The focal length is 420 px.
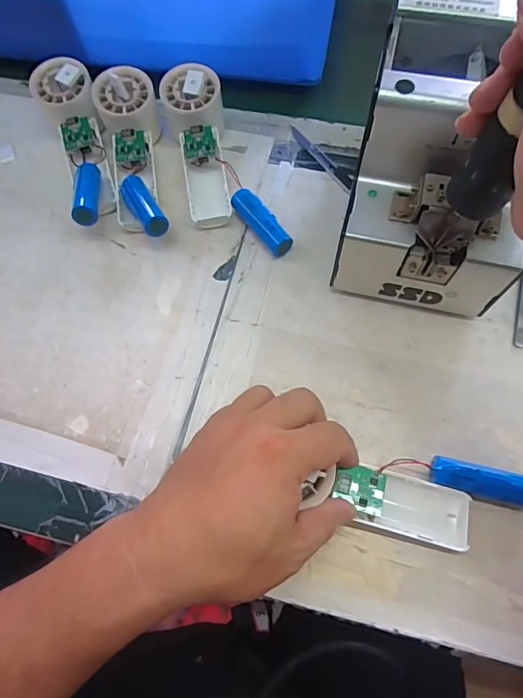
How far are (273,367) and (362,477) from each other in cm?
11.2

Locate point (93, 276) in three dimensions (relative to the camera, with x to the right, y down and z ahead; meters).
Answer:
(-0.155, -0.066, 0.385)

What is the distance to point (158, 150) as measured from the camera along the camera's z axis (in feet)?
1.44

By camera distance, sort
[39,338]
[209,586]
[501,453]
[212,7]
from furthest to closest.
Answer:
[212,7]
[39,338]
[501,453]
[209,586]

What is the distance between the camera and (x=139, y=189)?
389 millimetres

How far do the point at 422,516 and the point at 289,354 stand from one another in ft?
0.51

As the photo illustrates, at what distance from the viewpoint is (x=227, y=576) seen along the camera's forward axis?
0.20 meters

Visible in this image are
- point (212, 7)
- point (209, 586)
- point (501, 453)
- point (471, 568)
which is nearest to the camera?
point (209, 586)

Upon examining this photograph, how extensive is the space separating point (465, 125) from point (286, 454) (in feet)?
0.65

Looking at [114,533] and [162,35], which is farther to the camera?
[162,35]

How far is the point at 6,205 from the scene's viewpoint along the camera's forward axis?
41.7cm

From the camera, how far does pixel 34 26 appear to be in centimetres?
44.0

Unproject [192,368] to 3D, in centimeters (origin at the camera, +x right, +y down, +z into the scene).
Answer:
(-5.7, 1.6, 34.5)

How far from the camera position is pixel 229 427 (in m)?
0.24

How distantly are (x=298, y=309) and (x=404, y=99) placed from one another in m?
0.17

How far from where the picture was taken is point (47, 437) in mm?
326

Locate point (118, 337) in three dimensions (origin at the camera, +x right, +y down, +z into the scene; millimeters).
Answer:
(-122, -10, 358)

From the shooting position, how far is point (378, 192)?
306 millimetres

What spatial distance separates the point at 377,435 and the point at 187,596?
180 mm

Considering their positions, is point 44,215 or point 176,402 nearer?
point 176,402

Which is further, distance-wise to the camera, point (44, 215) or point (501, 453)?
point (44, 215)

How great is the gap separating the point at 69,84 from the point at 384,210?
32.8 cm

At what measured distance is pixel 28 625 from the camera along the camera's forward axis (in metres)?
0.20
